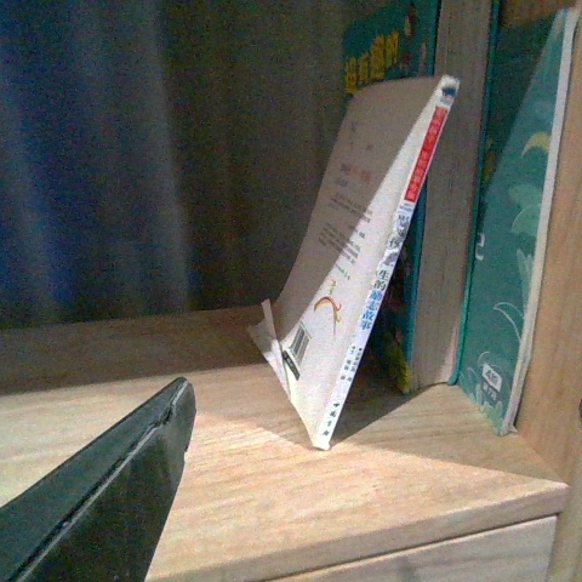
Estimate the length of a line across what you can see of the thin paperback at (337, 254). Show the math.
Real size ≈ 20.3 cm
Opposite edges: (286, 395), (401, 80)
Apparent size = √((401 − 286)² + (395 − 80)²) = 335 px
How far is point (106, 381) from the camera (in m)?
0.353
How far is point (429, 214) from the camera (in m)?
0.285
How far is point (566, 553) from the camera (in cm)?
26.6
